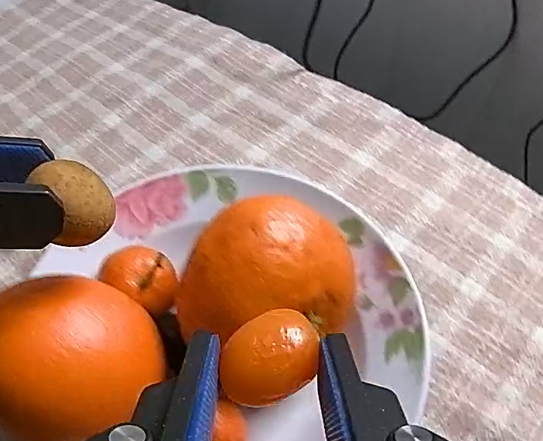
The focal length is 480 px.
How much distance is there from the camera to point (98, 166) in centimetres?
28.3

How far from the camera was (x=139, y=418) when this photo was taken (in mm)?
87

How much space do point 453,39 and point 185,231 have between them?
0.990 ft

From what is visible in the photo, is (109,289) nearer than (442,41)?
Yes

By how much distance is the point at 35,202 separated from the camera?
0.117 meters

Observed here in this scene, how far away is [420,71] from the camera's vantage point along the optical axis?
428mm

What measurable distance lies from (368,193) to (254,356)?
171 mm

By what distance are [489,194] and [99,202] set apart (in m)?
0.226

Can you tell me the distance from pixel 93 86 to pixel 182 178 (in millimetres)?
151

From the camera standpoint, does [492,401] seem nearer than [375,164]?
Yes

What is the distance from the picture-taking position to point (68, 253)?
21.1 centimetres

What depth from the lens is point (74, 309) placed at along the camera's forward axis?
0.146 metres

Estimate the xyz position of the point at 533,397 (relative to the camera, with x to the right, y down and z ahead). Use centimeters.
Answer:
(12.8, 8.6, 19.6)

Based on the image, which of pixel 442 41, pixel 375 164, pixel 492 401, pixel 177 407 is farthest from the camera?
pixel 442 41

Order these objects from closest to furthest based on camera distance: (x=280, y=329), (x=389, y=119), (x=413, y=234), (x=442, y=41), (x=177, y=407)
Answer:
(x=177, y=407), (x=280, y=329), (x=413, y=234), (x=389, y=119), (x=442, y=41)

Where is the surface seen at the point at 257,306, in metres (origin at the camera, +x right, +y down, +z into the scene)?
(-0.005, 0.028, 0.154)

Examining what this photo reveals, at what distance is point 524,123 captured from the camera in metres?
0.379

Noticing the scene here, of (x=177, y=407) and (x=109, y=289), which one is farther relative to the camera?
(x=109, y=289)

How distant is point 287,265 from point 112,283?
3.31 inches

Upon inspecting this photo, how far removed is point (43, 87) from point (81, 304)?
0.831ft

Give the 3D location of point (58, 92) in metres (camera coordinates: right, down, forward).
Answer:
(-0.161, -0.098, 0.327)

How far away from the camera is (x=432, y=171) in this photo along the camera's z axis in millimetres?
278

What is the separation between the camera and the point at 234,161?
0.931 feet
